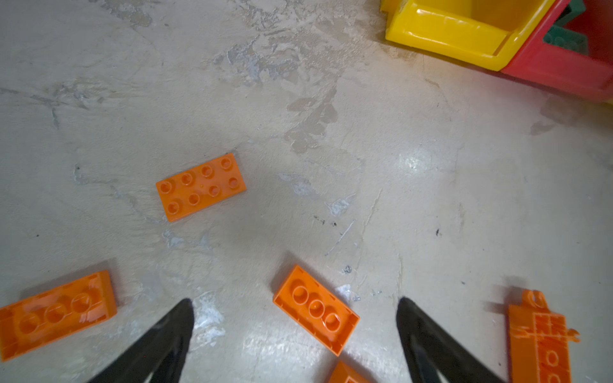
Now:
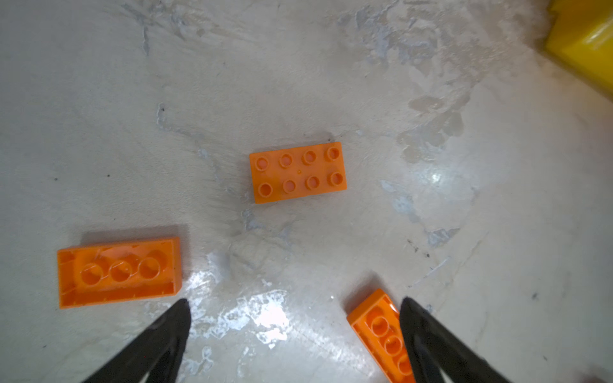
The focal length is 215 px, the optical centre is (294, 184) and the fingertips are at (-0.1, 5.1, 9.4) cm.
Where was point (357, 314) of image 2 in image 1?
[278, 291]
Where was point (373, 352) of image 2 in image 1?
[300, 320]
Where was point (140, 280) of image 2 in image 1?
[74, 316]
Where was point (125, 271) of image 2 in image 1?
[60, 312]
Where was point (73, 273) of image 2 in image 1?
[13, 328]
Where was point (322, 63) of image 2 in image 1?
[208, 96]
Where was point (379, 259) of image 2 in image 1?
[293, 239]
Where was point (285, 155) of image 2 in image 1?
[184, 175]
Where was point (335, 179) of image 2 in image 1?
[233, 183]
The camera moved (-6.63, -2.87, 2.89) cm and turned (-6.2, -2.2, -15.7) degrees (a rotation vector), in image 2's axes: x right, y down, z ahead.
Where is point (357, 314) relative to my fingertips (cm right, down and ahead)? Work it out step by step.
In image 1: (278, 291)
Lens distortion: small
Without the rotation = (278, 291) rotated by (6.2, 2.2, 15.7) degrees = (263, 257)
Shift in x = 263 − 357 = -94 px
Pixels from centre = 263 − 294 = -31 px
Depth = (focal length × move right − pixels from centre × move ahead) ÷ shift = (215 × (-6.63) − (-31) × 2.89) ÷ (-94) = (-1425.45 − (-89.59)) ÷ (-94) = -1335.86 ÷ (-94) = 14.2 cm
Right of the camera ≈ 4.2 cm
Down from the camera ≈ 8.0 cm
Offset = (right, down, depth) − fingertips = (4.2, 8.0, 14.2) − (-0.1, 5.1, 9.4) = (4.3, 2.9, 4.8) cm
Would closing now pinch that exact spot? no
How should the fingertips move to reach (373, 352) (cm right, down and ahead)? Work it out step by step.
In image 1: (300, 320)
Lens distortion: small
Without the rotation = (300, 320) rotated by (6.2, 2.2, 15.7) degrees = (276, 287)
Shift in x = 276 − 373 = -97 px
Pixels from centre = 276 − 294 = -18 px
Depth = (focal length × move right − pixels from centre × move ahead) ÷ shift = (215 × (-6.63) − (-18) × 2.89) ÷ (-97) = (-1425.45 − (-52.02)) ÷ (-97) = -1373.43 ÷ (-97) = 14.2 cm
Right of the camera ≈ 5.2 cm
Down from the camera ≈ 10.4 cm
Offset = (right, down, depth) − fingertips = (5.2, 10.4, 14.2) − (-0.1, 5.1, 9.4) = (5.3, 5.3, 4.8) cm
Would closing now pinch that exact spot? no
